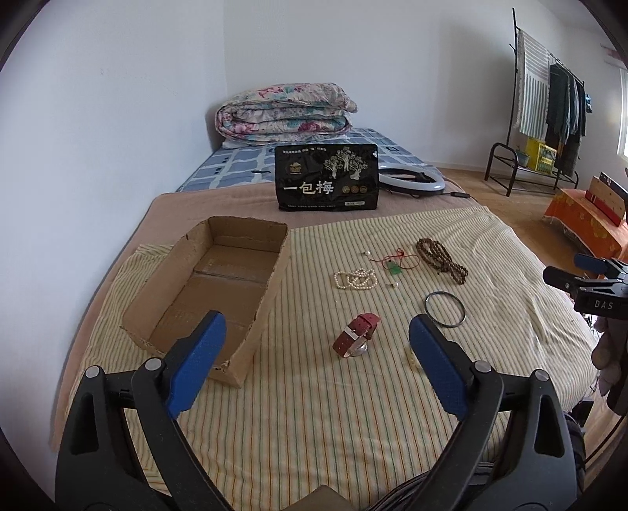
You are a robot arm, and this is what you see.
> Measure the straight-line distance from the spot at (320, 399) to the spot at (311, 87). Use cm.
Approximately 127.6 cm.
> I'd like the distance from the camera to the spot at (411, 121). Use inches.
I'd say 63.4 in.
